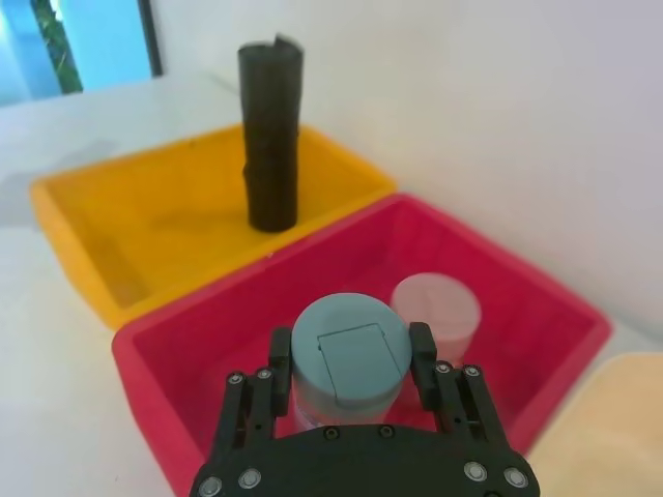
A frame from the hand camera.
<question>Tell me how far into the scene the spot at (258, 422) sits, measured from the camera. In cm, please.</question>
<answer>approx. 13.3 cm</answer>
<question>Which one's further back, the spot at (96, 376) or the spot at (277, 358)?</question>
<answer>the spot at (96, 376)</answer>
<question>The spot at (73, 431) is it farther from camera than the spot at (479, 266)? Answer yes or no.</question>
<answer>no</answer>
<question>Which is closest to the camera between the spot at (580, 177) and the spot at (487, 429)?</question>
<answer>the spot at (487, 429)</answer>
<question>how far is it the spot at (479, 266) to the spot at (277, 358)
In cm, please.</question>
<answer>approx. 24.1 cm</answer>
